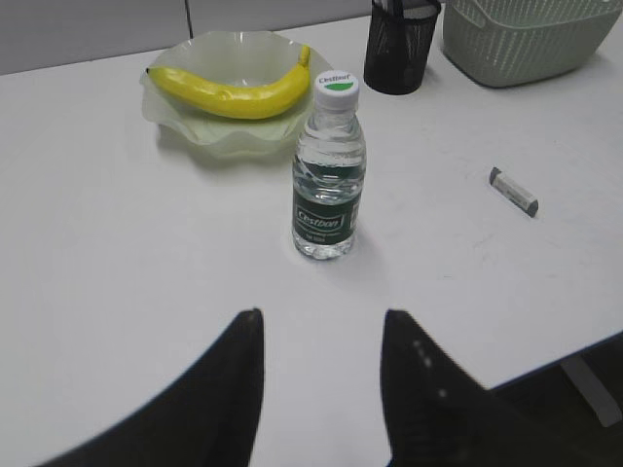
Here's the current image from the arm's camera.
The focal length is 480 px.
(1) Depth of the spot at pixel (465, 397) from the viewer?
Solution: 79 millimeters
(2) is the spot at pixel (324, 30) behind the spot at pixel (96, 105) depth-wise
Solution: Yes
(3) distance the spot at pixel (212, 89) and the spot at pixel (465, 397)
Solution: 502 millimeters
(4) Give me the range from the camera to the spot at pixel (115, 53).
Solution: 646 millimeters
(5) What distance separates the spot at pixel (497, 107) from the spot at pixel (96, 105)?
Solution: 485 millimeters
